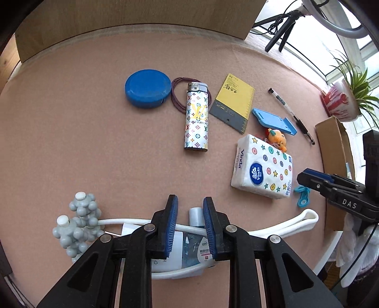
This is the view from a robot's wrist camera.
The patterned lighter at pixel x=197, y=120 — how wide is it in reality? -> 22 millimeters
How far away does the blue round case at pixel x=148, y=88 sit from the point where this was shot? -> 131 millimeters
